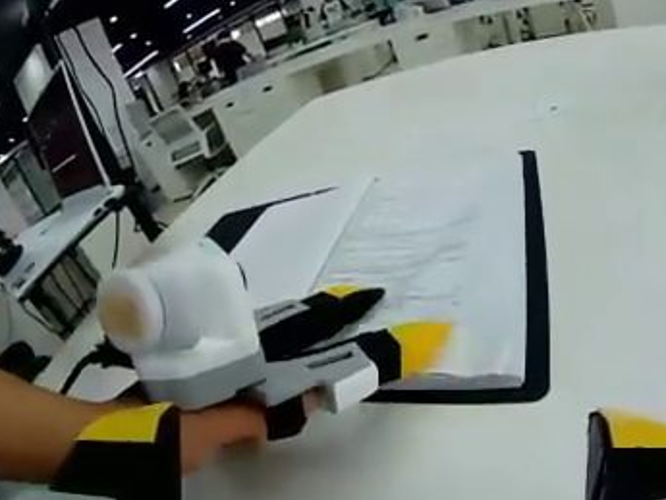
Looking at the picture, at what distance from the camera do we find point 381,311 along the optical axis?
299mm

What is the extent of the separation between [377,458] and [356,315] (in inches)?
4.36

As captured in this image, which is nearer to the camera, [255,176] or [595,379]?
[595,379]

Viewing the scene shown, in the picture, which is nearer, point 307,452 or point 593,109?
point 307,452

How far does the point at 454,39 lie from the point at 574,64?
171.5 centimetres

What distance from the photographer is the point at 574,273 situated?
10.08 inches

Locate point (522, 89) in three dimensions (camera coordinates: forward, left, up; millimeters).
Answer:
(608, -320, 277)

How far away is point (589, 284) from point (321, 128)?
2.403 feet

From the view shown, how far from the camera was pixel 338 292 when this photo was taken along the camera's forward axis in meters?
0.306

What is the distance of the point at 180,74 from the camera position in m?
5.335

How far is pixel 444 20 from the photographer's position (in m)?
2.098

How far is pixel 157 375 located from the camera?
0.551 feet

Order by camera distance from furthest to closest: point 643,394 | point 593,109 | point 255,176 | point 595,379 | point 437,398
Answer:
1. point 255,176
2. point 593,109
3. point 437,398
4. point 595,379
5. point 643,394

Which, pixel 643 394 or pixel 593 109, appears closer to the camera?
pixel 643 394

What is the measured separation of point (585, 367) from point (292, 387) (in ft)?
0.545

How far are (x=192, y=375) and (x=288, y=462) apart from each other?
0.108 m

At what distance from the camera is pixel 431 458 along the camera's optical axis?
20.0 cm

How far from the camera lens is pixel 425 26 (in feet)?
6.993

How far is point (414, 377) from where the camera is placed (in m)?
0.239

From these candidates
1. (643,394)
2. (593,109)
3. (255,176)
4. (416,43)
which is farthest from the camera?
(416,43)

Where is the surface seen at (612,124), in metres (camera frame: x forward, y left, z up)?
(0.396, -0.338, 0.154)

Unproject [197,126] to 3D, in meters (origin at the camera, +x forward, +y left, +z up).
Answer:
(3.143, 1.134, 1.008)

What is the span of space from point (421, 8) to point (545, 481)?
3586 mm
